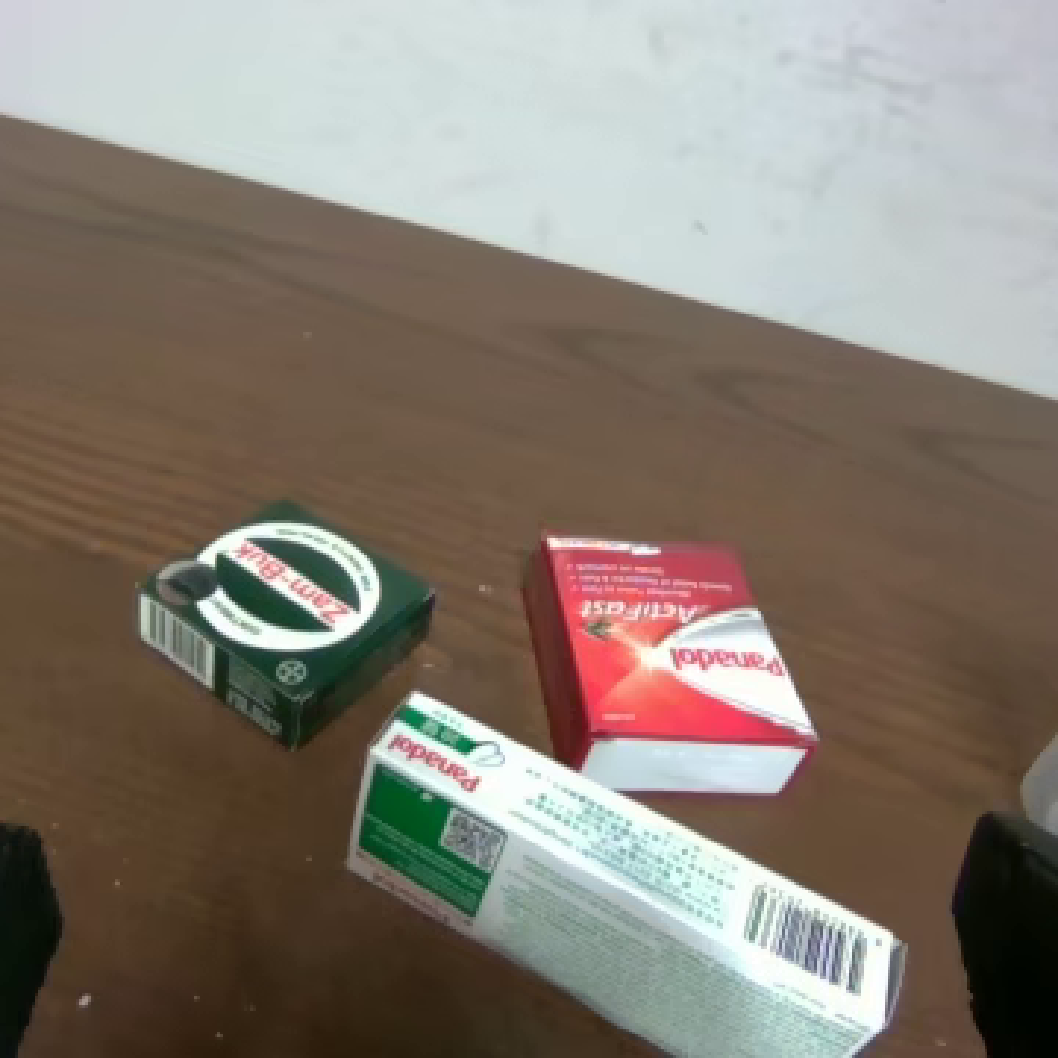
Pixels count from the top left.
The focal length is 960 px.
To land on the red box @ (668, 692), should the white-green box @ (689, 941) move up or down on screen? Up.
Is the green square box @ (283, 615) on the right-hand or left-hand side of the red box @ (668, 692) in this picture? Left.
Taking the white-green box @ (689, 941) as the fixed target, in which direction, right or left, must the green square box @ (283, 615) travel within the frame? Right.
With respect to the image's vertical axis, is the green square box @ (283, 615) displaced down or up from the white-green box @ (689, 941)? Up.
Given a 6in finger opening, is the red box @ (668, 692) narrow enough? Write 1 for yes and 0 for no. 1
